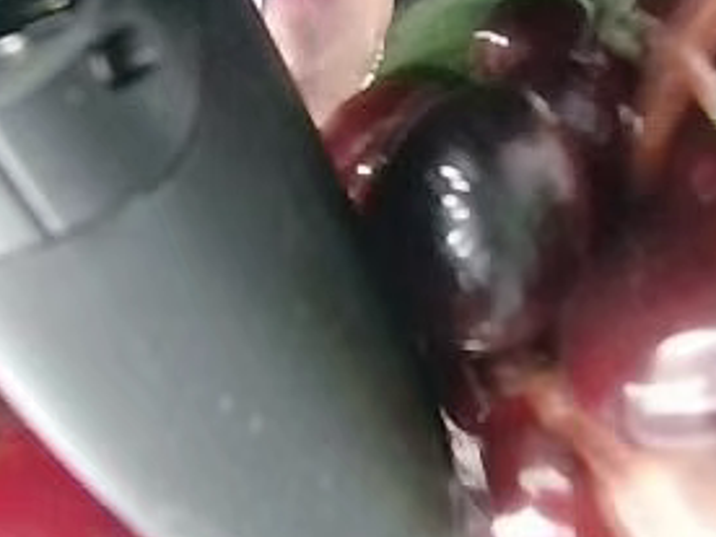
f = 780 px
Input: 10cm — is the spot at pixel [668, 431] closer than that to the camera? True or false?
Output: True.
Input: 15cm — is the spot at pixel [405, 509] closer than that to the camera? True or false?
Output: True.
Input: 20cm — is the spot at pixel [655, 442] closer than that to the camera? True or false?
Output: True.
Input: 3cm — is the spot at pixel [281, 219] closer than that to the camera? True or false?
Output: False.
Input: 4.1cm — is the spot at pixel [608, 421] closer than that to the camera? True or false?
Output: False.
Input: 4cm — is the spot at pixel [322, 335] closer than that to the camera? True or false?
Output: False.
